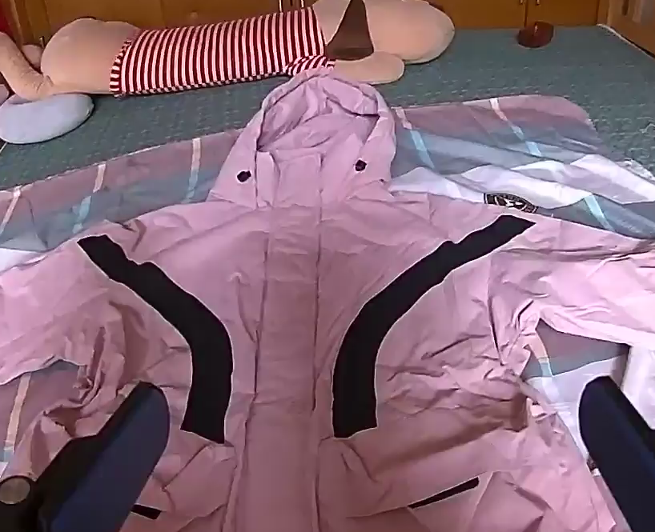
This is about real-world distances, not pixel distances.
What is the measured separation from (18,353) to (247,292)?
1.056 ft

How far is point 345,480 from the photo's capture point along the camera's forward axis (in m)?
0.384

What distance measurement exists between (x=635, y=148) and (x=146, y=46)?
1136 mm

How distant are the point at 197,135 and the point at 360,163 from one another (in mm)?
438

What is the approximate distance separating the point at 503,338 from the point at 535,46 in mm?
1123

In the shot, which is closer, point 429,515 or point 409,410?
point 429,515

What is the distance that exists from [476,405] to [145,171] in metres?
0.730

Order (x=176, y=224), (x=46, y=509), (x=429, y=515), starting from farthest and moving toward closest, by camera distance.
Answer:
(x=176, y=224) → (x=429, y=515) → (x=46, y=509)

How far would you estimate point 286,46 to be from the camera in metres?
1.095

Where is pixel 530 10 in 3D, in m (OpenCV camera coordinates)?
(0.650, -0.840, 1.362)

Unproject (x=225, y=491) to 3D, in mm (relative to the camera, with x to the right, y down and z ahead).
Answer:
(-92, 196, 393)

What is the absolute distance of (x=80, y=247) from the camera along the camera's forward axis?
642 millimetres

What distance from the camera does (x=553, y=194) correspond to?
69.6 centimetres

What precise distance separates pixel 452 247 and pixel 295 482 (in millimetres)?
349

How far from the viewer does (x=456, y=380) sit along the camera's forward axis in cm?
45.2

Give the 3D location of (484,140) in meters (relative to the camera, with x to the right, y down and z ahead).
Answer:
(0.282, -0.227, 0.839)

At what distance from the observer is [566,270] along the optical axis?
0.508m

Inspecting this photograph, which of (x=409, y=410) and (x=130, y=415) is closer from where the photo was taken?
(x=130, y=415)

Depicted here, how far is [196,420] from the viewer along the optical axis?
1.504 feet

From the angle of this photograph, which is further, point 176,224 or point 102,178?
point 102,178

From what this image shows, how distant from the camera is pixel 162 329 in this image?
56.3 centimetres

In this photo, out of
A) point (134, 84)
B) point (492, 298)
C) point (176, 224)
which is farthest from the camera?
point (134, 84)

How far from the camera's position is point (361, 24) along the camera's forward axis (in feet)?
3.420
